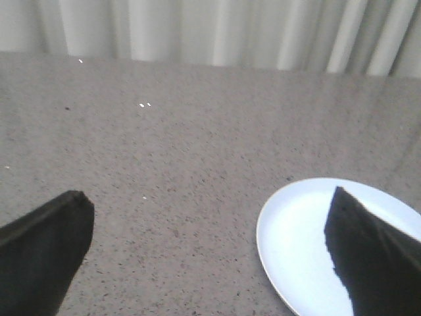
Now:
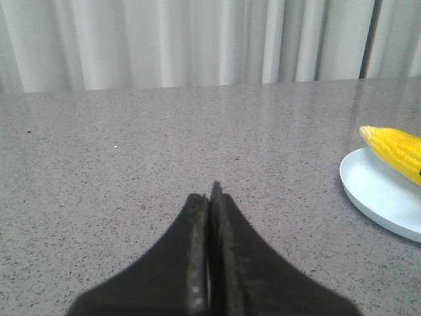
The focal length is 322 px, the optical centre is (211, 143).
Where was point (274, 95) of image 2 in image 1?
[340, 91]
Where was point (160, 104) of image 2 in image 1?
[208, 88]
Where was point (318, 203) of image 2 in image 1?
hidden
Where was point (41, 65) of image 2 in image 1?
[88, 27]
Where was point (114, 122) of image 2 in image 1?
[157, 107]
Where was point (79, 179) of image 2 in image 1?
[113, 180]
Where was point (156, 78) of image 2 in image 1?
[207, 54]
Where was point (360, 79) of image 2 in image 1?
out of view
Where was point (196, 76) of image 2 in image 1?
[251, 55]
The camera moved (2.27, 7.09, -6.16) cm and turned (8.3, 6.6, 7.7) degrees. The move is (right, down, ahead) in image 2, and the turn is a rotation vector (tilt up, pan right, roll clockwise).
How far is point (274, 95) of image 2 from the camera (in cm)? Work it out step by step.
Match in image 1: (340, 91)
Lens distortion: small
Corrected for the turn = (340, 91) rotated by (-8.3, -6.6, -7.7) degrees = (293, 126)
Disparity in y = 126 - 95 = 31 px
Pixels from centre = 126 - 143 = -17 px
Depth = (focal length · move down - pixels from centre · move ahead) / disparity = (322 · 7.09 - (-17) · (-6.16)) / 31 = (2282.98 - 104.72) / 31 = 2178.26 / 31 = 70.3 cm
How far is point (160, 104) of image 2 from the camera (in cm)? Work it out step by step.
Match in image 1: (208, 88)
Lens distortion: small
Corrected for the turn = (208, 88) rotated by (-8.3, -6.6, -7.7) degrees = (167, 138)
Disparity in y = 138 - 104 = 34 px
Pixels from centre = 138 - 143 = -5 px
Depth = (focal length · move down - pixels from centre · move ahead) / disparity = (322 · 7.09 - (-5) · (-6.16)) / 34 = (2282.98 - 30.8) / 34 = 2252.18 / 34 = 66.2 cm
